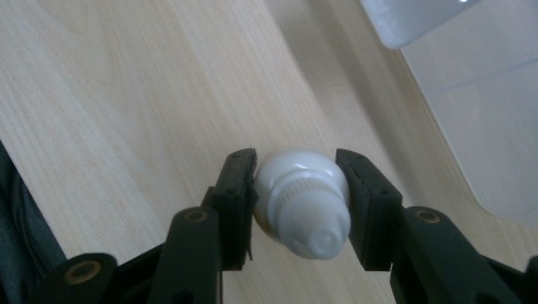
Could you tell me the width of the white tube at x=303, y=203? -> The white tube at x=303, y=203 is roughly 28 mm across.
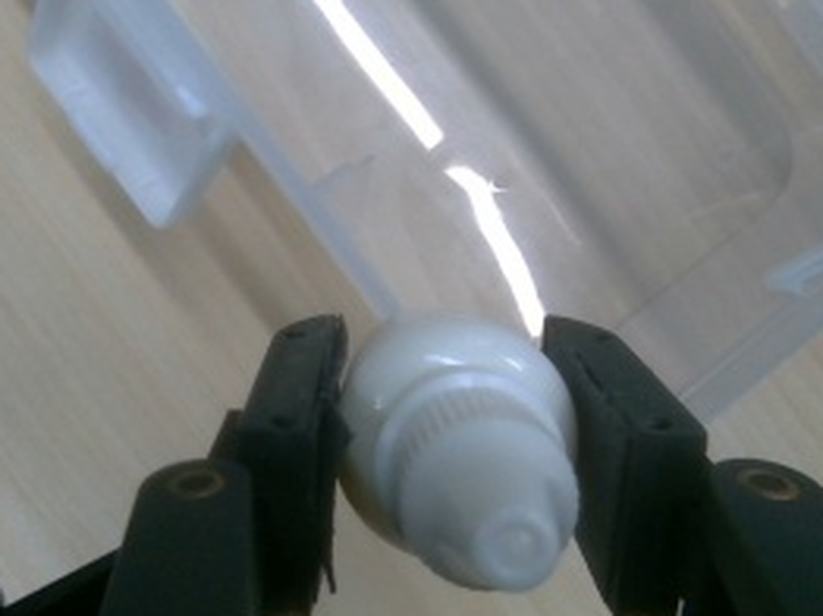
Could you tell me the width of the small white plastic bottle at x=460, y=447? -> The small white plastic bottle at x=460, y=447 is roughly 28 mm across.
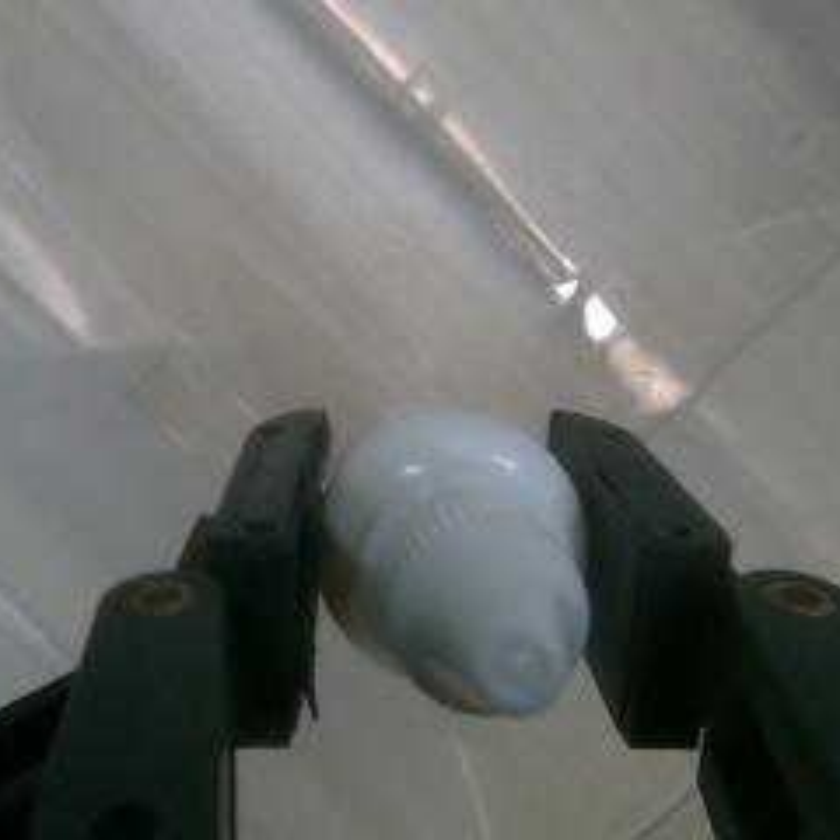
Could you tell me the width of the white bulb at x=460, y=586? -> The white bulb at x=460, y=586 is roughly 28 mm across.
